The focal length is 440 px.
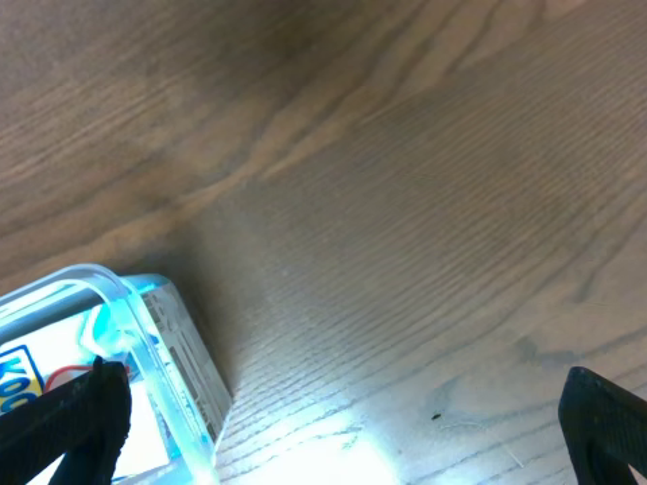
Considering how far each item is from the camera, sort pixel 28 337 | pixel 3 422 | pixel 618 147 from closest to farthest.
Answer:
pixel 3 422
pixel 28 337
pixel 618 147

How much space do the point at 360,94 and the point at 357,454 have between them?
0.24m

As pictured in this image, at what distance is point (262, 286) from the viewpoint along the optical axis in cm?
29.5

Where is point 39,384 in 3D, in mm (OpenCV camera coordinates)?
(-166, 83, 262)

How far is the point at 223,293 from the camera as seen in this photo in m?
0.29

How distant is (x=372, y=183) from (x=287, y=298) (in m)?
0.10

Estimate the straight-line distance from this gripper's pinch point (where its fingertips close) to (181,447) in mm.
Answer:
145

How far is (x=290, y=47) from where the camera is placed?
0.957 ft

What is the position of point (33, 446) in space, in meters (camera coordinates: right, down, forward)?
(-0.045, 0.032, 0.069)

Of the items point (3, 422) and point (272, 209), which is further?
point (272, 209)

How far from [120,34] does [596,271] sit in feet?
1.18

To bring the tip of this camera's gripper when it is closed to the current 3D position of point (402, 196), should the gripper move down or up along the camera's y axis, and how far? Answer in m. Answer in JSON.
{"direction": "up", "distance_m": 0.066}

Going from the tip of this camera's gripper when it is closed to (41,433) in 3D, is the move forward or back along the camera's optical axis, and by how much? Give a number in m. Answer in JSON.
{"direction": "back", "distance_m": 0.024}

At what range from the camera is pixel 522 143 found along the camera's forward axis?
29.0cm

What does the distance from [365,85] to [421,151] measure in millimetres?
58

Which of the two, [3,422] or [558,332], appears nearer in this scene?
[3,422]

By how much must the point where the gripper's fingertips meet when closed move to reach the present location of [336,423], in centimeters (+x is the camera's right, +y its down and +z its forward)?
(0.5, 8.8, 20.1)

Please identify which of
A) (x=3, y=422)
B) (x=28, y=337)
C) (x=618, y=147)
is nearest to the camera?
(x=3, y=422)

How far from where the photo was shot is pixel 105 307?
26.1 cm

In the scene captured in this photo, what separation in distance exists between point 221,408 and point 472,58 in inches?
11.13

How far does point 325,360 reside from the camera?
11.61 inches

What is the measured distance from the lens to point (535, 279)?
291 millimetres

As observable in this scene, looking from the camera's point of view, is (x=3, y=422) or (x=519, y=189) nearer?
(x=3, y=422)

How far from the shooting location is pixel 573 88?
28.9 centimetres

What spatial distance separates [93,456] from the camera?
0.09 metres

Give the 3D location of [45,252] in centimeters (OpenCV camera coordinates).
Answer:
(-18.4, 0.7, 29.6)

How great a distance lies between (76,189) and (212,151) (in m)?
0.09
